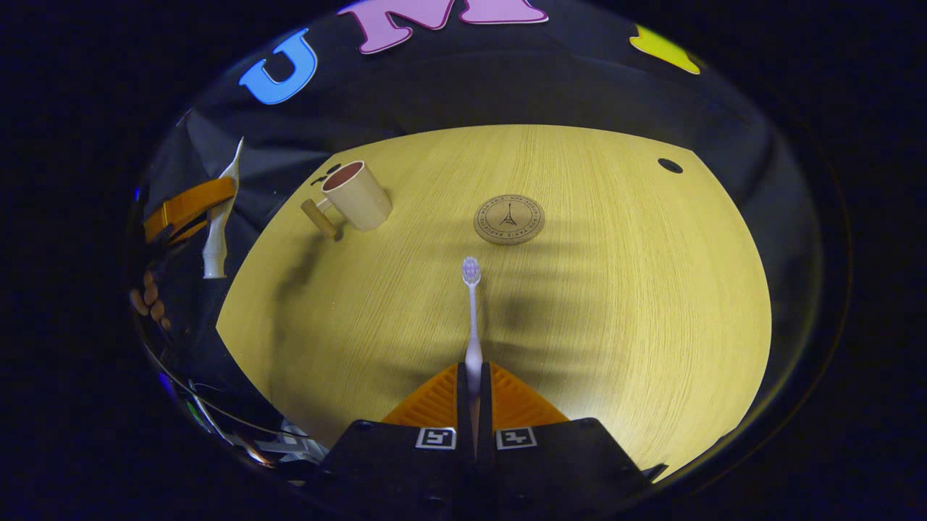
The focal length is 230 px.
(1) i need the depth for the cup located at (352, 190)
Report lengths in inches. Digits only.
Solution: 10.3
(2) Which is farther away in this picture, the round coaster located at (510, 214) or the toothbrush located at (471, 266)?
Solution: round coaster
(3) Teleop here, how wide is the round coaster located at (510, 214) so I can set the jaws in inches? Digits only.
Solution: 3.4
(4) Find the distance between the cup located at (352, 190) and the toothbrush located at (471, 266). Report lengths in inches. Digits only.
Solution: 8.0
